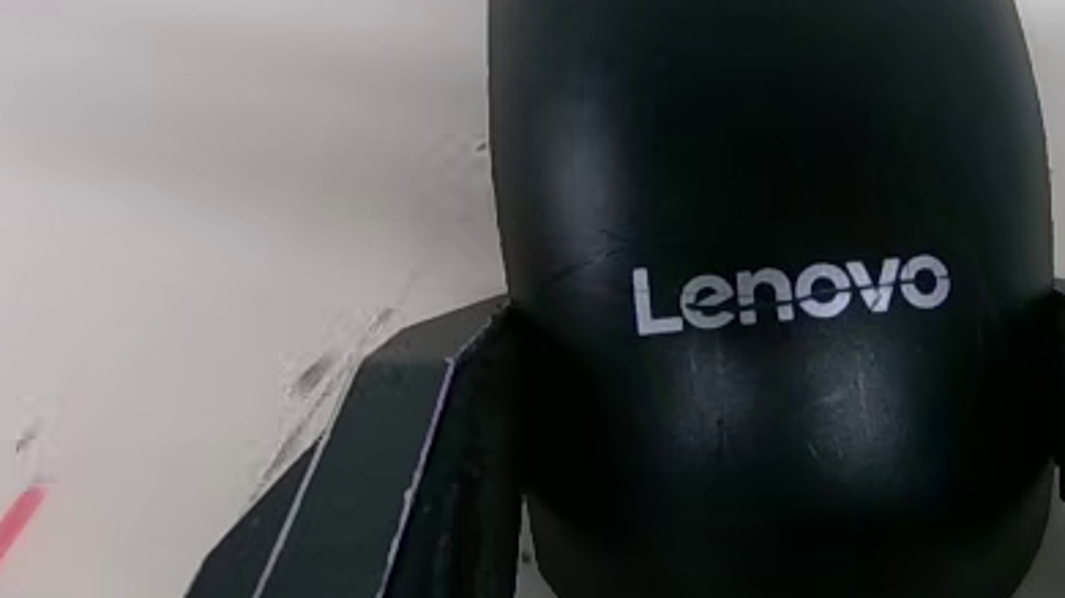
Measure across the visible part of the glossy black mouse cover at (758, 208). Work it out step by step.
True size ≈ 5.0 cm
Opposite edges: (499, 233), (1046, 182)
Size in the image = √((1046 - 499)² + (233 - 182)²) = 549 px
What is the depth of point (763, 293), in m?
0.084
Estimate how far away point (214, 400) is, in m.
0.108
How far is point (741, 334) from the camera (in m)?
0.083
